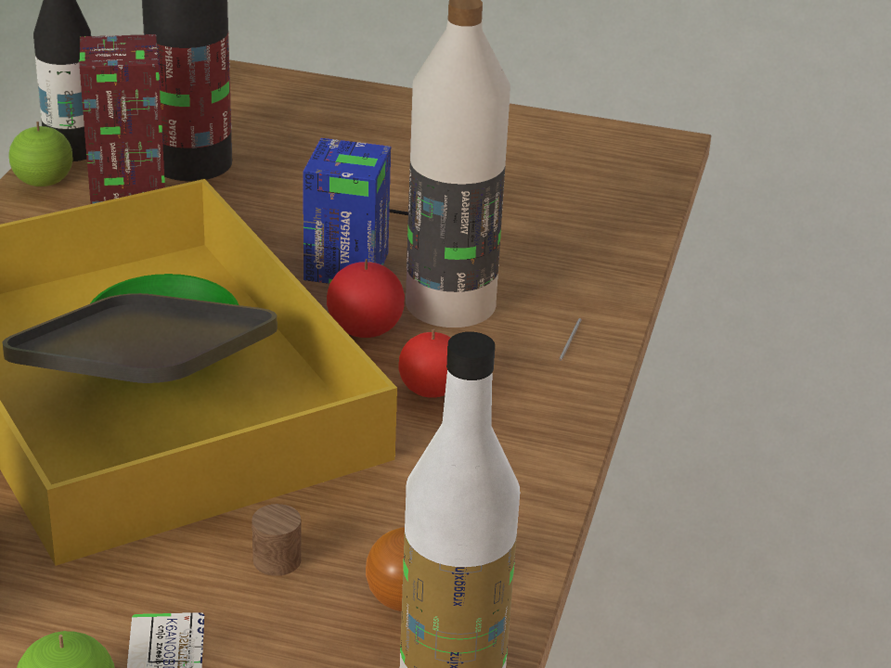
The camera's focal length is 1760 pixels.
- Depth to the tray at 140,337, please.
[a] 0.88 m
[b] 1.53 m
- b
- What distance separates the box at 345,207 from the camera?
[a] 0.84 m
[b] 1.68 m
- b
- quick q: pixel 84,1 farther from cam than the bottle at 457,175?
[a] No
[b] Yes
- b
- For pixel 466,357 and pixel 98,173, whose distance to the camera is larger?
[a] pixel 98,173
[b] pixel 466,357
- a
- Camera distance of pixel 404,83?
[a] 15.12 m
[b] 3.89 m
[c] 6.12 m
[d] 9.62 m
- b
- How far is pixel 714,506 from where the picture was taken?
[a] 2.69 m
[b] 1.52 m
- a
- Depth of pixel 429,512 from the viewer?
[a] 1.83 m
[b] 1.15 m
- b
